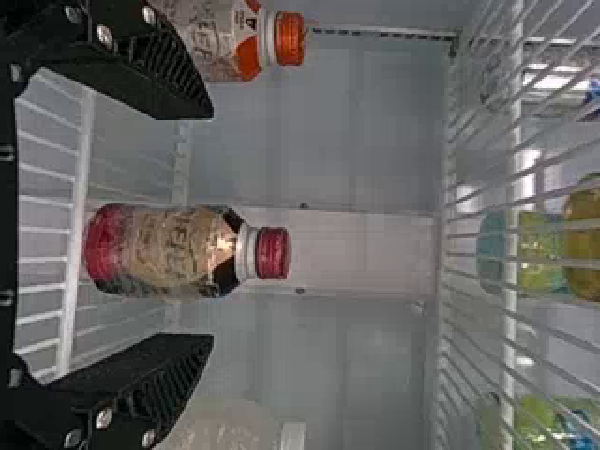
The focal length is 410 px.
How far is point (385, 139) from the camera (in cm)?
45.4
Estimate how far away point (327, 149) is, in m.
0.454
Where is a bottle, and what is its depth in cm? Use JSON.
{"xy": [179, 254], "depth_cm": 25.9}
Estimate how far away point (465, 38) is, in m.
0.397
